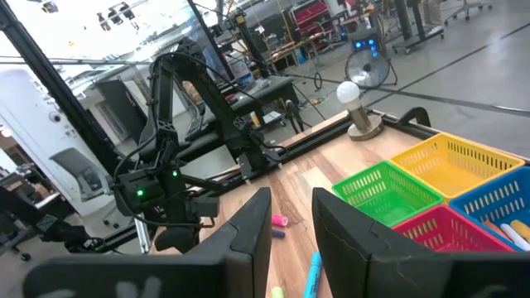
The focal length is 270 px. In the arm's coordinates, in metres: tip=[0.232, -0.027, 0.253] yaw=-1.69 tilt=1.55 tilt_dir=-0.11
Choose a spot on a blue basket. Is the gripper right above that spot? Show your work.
Blue basket: pixel (495, 203)
Going straight down, the gripper lands: below the picture
Gap right in the picture ≈ 0.218 m
Gap up in the picture ≈ 0.206 m
Picture right, in the arm's axes = (cos(yaw), sin(yaw)) = (cos(-1.69), sin(-1.69)) = (-0.119, -0.993)
Picture up, in the arm's axes = (-sin(yaw), cos(yaw)) = (0.993, -0.119)
Move = gap right × picture right + gap up × picture up = 0.218 × (-0.119, -0.993) + 0.206 × (0.993, -0.119) = (0.179, -0.241) m
Goal = tip + move = (0.232, -0.027) + (0.179, -0.241) = (0.411, -0.268) m
Distance to move = √(0.179² + (-0.241)²) = 0.300 m
Lined up (within 0.02 m)? 0.300 ≥ 0.02, so no
